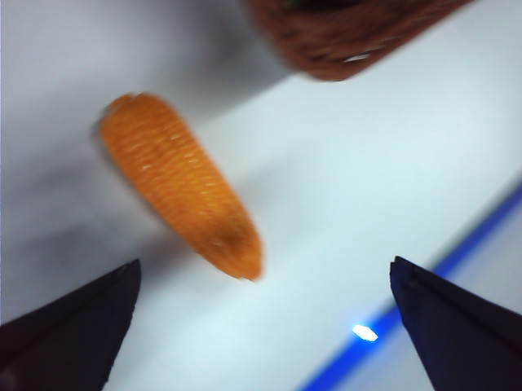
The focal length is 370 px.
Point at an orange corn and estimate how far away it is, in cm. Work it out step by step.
Position in the image: (149, 142)
Opposite edges: (118, 98), (247, 278)
Size in the image = √((247 − 118)² + (278 − 98)²) = 221 px
Physical size ≈ 12.6 cm
Depth = focal length × physical size / size in the image = 370 × 12.6 / 221 = 21.1 cm
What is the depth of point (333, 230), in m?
0.287
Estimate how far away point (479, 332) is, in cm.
8.7
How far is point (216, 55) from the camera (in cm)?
26.4
